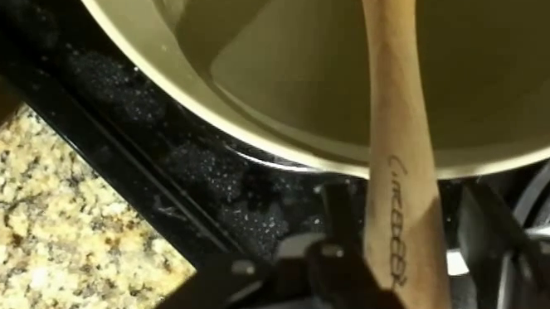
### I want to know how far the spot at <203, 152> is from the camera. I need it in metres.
Maybe 0.310 meters.

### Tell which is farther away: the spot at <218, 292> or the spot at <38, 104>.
The spot at <38, 104>, I'd say.

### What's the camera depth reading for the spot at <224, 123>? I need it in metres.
Somewhere near 0.186 meters.

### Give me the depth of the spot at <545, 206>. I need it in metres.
About 0.297 meters from the camera.

